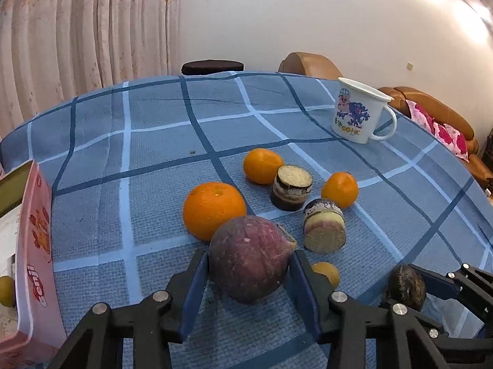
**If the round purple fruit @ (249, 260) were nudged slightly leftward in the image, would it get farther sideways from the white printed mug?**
Yes

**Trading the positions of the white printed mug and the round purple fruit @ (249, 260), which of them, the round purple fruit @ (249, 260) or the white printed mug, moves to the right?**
The round purple fruit

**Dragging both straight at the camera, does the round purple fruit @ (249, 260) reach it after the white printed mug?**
No

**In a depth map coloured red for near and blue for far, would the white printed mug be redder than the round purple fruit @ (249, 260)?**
No

